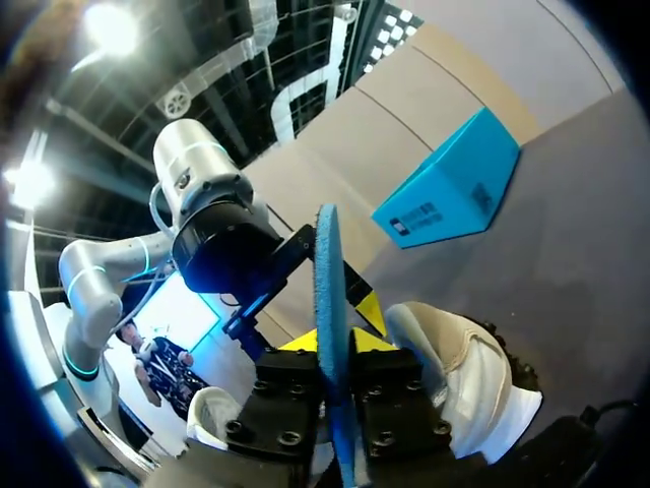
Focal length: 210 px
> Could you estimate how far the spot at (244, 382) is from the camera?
5.2 ft
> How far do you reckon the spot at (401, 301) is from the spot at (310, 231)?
0.9 ft
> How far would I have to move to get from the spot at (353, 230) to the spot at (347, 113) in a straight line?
3.7 ft
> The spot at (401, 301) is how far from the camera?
1.2 ft
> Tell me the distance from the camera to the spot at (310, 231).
0.6 ft
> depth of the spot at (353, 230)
5.7 ft
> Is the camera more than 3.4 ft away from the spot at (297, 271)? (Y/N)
Y
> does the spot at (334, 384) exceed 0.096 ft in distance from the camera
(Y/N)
Y
